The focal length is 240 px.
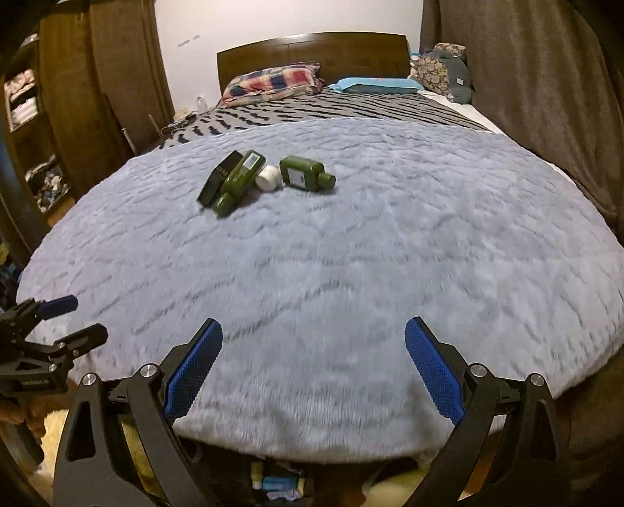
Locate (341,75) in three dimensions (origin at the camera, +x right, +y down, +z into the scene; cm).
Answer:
(22.2, -133.1, 138.4)

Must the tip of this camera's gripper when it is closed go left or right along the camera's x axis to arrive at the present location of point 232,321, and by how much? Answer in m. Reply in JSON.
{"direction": "left", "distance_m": 0.064}

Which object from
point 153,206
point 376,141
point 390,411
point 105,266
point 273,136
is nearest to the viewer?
point 390,411

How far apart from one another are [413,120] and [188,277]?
0.798 metres

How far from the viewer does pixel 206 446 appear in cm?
12.4

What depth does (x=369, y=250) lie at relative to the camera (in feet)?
0.707

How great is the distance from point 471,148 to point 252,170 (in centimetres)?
49.9

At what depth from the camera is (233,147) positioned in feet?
1.784

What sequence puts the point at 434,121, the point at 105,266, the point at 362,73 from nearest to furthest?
1. the point at 105,266
2. the point at 434,121
3. the point at 362,73

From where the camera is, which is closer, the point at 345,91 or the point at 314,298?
the point at 314,298

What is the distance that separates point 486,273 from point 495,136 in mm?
669

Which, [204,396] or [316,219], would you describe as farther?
[316,219]

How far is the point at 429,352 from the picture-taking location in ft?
0.267

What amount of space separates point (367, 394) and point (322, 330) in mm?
58

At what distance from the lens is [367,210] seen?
10.34 inches

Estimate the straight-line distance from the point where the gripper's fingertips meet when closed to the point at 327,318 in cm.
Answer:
4.8

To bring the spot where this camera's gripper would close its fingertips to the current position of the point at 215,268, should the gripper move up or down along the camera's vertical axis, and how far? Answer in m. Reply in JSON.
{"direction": "up", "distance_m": 0.025}

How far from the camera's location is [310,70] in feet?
4.079

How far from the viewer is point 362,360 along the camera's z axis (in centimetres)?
15.3

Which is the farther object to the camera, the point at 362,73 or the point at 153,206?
the point at 362,73

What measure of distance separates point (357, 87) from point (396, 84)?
258 millimetres

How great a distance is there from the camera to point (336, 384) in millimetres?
148

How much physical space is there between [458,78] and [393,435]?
168.0 centimetres

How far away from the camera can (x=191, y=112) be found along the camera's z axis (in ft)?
5.330

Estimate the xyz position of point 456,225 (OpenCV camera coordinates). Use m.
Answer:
(0.162, -0.035, 0.234)

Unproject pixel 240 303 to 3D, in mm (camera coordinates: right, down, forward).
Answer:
(-59, 39, 192)

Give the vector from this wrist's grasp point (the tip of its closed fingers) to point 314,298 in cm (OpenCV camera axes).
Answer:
(0.1, -0.4, 5.8)
